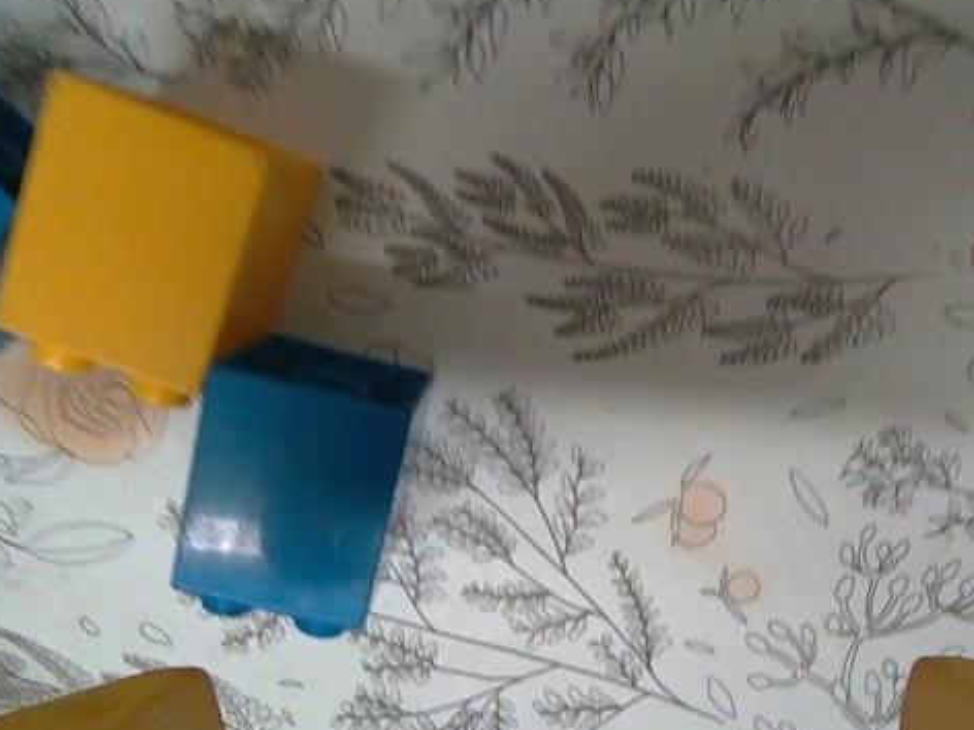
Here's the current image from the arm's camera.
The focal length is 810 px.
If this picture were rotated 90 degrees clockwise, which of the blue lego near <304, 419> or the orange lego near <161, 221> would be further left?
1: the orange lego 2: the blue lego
2
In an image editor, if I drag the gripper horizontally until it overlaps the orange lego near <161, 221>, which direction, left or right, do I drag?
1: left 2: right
1
